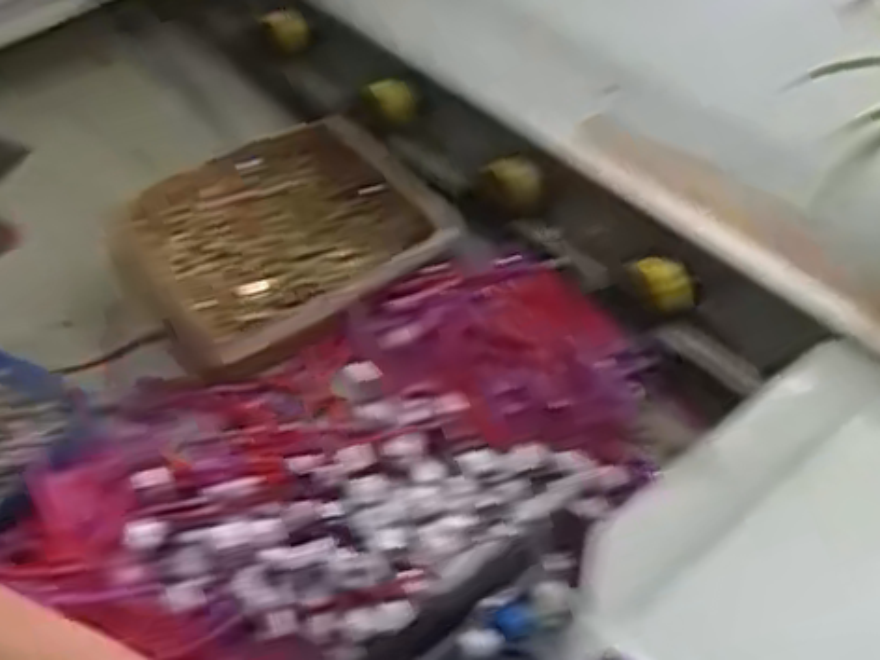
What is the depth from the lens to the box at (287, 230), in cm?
93.7
